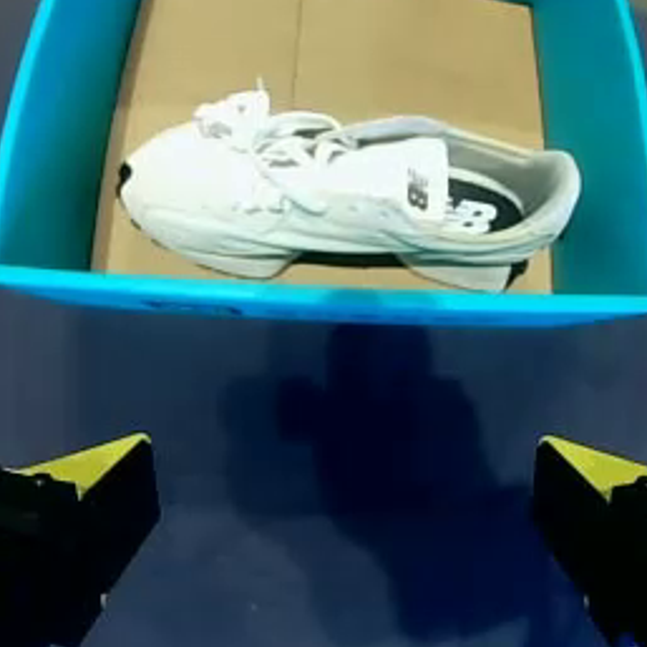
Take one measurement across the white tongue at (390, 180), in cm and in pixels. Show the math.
Actual span ≈ 7.0 cm
Edges: (320, 180), (446, 180)
Span in the image = 446 - 320 = 126 px
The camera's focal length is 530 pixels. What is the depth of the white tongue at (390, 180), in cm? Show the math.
Depth = focal length × actual span / span in the image = 530 × 7.0 / 126 = 29.4 cm
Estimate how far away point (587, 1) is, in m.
0.334
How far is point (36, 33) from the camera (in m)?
0.251
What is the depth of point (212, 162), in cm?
30.4
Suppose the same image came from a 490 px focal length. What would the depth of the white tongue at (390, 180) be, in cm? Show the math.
Depth = focal length × actual span / span in the image = 490 × 7.0 / 126 = 27.2 cm
